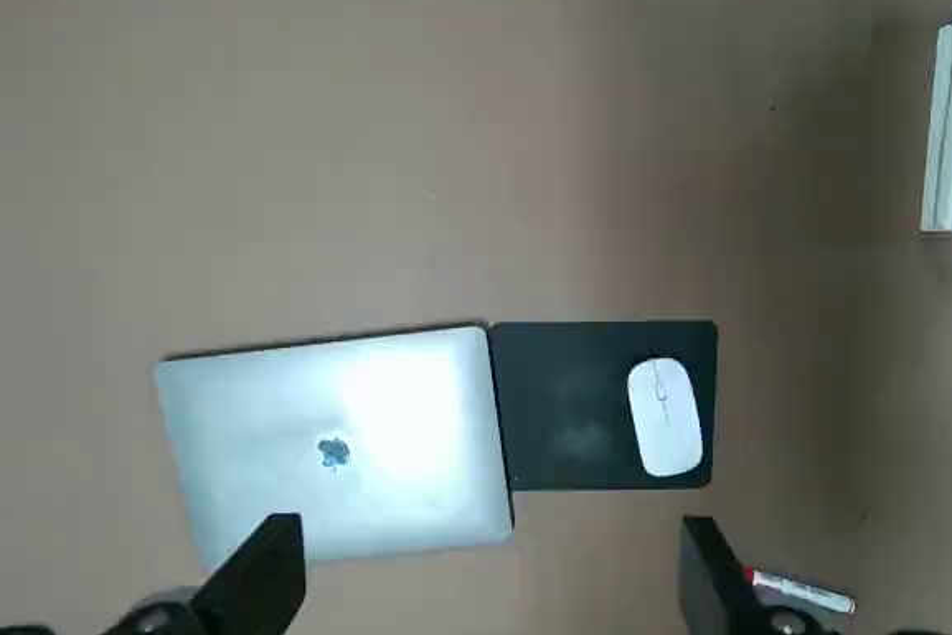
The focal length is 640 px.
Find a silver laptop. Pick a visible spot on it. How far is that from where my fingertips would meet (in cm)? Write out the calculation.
Where the fingertips would meet: pixel (497, 525), depth: about 15.6 cm
Silver laptop: pixel (368, 436), depth: about 58.9 cm
Forward = object depth - fingertip depth = 58.9 - 15.6 = 43.3 cm
Right of the fingertips: about -14.1 cm
Down from the fingertips: about 5.9 cm
Distance = sqrt(forward^2 + right^2 + down^2) = sqrt(43.3^2 + (-14.1)^2 + 5.9^2) = 45.9 cm
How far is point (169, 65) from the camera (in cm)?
53.9
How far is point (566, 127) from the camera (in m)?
0.552
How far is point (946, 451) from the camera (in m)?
0.609
